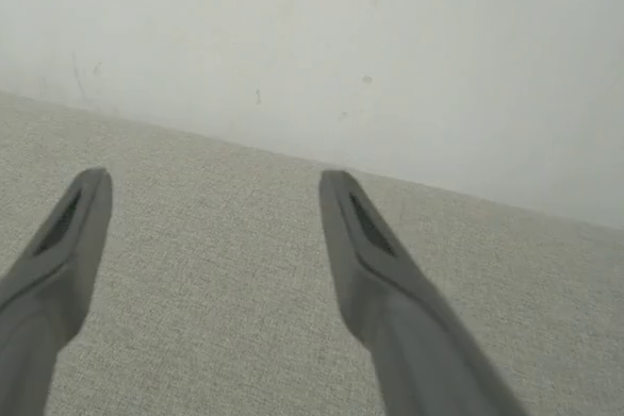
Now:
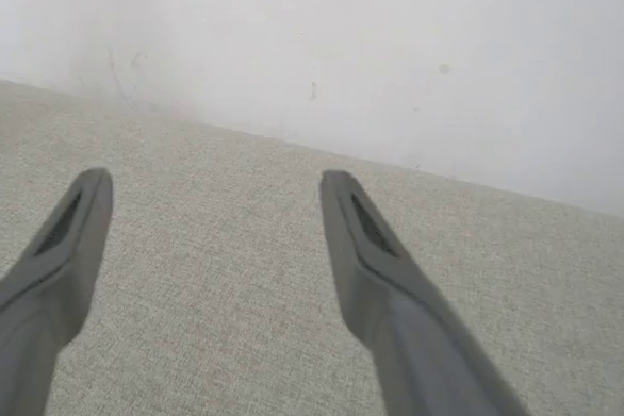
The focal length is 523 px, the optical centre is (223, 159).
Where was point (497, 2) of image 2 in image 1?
[408, 26]
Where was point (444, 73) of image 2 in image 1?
[367, 84]
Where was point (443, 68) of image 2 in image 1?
[366, 79]
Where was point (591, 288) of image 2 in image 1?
[459, 257]
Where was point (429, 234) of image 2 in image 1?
hidden
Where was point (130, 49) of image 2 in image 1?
[93, 57]
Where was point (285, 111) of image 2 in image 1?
[234, 114]
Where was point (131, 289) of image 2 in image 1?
[108, 265]
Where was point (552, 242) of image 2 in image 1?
[436, 223]
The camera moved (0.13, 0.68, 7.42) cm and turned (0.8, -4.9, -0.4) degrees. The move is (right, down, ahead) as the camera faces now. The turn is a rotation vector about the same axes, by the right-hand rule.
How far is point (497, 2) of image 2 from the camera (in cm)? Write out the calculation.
Same point in image 1: (408, 26)
Lens distortion: small
Without the rotation = (408, 26) rotated by (-0.8, 4.9, 0.4) degrees = (460, 31)
Parallax in x = 460 - 497 = -37 px
Pixels from centre = 460 - 223 = 237 px
Depth = (focal length * move right - pixels from centre * move ahead) / parallax = (523 * 0.13 - 237 * 7.42) / (-37) = (67.99 - 1758.54) / (-37) = -1690.55 / (-37) = 45.7 cm
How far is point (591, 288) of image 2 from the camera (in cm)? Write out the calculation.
Same point in image 1: (459, 257)
Lens distortion: small
Without the rotation = (459, 257) rotated by (-0.8, 4.9, 0.4) degrees = (515, 271)
Parallax in x = 515 - 591 = -76 px
Pixels from centre = 515 - 223 = 292 px
Depth = (focal length * move right - pixels from centre * move ahead) / parallax = (523 * 0.13 - 292 * 7.42) / (-76) = (67.99 - 2166.64) / (-76) = -2098.65 / (-76) = 27.6 cm
